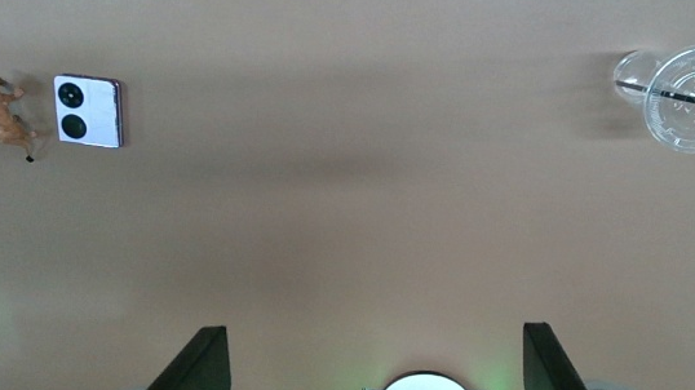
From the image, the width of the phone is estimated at 3.2 inches.
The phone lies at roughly 24.0 inches from the camera.
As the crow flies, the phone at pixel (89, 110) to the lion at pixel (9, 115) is 4.1 inches.
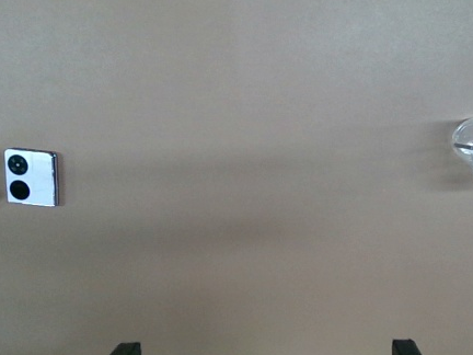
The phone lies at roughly 25.4 inches from the camera.
